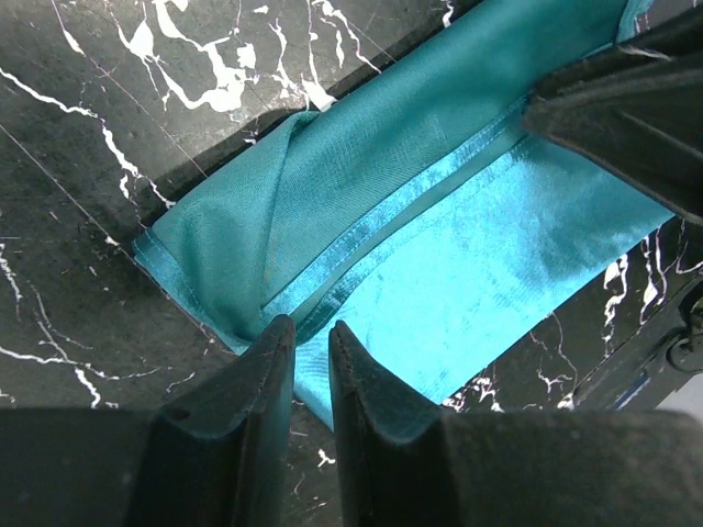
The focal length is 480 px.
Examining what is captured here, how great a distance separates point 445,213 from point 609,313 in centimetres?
19.1

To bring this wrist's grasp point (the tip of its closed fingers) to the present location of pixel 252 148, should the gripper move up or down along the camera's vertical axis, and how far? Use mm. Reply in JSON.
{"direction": "up", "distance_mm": 59}

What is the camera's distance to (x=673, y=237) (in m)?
0.349

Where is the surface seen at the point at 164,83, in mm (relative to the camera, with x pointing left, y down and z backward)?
(61, -58, -150)

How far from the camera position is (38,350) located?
6.34 inches

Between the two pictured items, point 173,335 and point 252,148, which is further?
point 173,335

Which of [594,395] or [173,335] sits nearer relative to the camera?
[173,335]

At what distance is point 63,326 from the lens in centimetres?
16.2

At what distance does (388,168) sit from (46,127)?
4.79 inches

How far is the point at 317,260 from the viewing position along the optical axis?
18.9 cm

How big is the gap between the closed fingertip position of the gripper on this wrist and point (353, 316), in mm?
76

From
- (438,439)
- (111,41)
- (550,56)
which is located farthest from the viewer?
(550,56)

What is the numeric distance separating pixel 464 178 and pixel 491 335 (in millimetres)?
91

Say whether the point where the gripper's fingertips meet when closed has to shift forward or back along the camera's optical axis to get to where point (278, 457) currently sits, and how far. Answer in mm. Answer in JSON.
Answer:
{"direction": "back", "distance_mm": 41}

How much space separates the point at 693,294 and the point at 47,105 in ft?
1.495

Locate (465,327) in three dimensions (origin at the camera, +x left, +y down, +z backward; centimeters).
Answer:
(-6.0, 3.4, -25.7)

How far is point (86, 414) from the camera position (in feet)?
0.105

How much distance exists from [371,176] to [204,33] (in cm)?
7.9

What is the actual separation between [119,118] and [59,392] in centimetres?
10.5

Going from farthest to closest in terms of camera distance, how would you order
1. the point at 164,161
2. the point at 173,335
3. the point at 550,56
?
1. the point at 550,56
2. the point at 173,335
3. the point at 164,161

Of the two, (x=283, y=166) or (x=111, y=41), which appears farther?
(x=283, y=166)

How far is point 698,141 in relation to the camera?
0.580ft

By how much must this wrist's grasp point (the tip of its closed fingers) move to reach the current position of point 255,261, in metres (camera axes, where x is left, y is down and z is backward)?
(0.020, -0.020, -0.014)

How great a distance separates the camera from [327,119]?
0.565 ft

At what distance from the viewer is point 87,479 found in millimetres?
29

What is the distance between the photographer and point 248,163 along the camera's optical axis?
158 mm

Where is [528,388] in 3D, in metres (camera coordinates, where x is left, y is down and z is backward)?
(-0.121, 0.085, -0.333)
